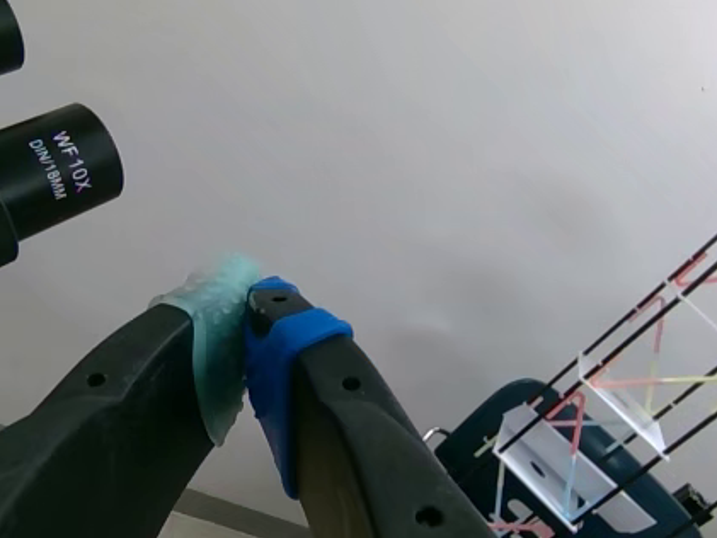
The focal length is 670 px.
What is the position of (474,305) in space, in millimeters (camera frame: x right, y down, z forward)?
(212, 68, 1250)

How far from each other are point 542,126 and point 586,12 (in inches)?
6.81

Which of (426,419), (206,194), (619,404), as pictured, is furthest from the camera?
(426,419)

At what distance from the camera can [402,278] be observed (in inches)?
47.13

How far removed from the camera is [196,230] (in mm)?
1079

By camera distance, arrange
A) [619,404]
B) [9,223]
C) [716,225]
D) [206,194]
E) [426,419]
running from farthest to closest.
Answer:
[426,419] > [716,225] > [206,194] > [619,404] > [9,223]

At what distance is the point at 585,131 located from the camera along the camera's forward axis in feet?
3.575

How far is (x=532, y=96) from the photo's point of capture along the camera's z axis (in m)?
1.045

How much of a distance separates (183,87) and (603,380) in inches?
29.12

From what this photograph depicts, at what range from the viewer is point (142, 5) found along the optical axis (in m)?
0.885

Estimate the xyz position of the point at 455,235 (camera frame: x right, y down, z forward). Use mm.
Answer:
(164, -56, 1163)

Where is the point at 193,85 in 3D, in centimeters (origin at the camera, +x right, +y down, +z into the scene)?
(-23.8, -26.4, 95.2)

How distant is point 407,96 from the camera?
1.014 m

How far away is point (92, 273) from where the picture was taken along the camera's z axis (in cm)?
108.5

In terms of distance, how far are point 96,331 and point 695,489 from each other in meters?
1.249

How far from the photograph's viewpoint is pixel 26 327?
1120mm

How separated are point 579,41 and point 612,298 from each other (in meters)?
0.493

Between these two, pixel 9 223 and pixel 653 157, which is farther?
pixel 653 157

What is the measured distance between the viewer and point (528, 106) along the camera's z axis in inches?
41.45

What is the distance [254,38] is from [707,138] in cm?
74.4

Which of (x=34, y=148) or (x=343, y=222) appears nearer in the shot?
(x=34, y=148)

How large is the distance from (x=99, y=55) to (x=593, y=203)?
2.688 feet

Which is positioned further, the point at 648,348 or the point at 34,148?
the point at 648,348
